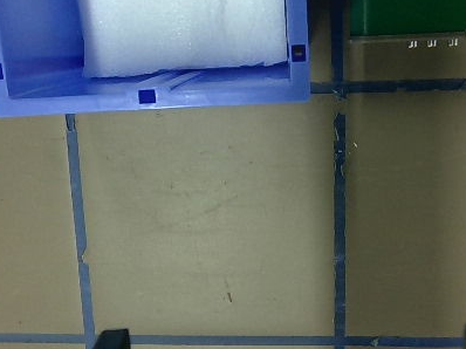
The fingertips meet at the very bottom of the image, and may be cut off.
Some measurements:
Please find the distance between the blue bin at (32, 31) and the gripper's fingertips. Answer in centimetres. The blue bin is 30.5 centimeters away.
